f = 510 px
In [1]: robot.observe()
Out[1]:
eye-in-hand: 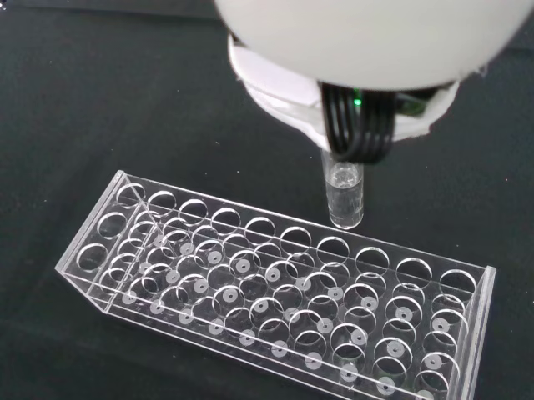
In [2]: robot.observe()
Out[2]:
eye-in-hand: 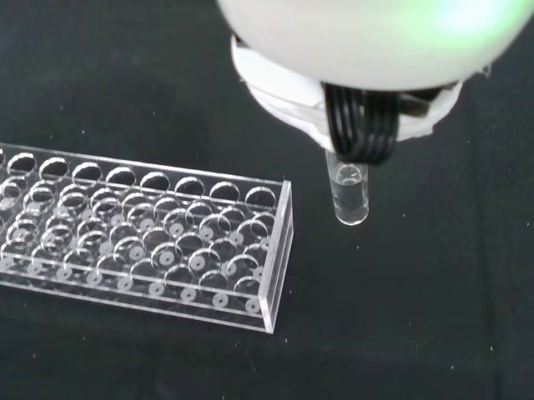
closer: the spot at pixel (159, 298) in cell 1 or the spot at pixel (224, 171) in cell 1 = spot at pixel (159, 298) in cell 1
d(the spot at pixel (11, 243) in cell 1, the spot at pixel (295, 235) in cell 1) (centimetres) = 23.3
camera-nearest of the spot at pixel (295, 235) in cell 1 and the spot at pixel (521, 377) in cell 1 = spot at pixel (521, 377) in cell 1
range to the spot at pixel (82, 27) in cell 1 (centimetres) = 56.0
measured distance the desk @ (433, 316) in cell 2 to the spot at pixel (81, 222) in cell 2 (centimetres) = 27.2
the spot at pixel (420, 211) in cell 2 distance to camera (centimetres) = 39.5
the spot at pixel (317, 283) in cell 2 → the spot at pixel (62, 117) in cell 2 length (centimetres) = 27.2
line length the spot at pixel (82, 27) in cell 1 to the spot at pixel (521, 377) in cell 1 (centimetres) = 52.6
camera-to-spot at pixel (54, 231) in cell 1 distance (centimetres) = 42.0
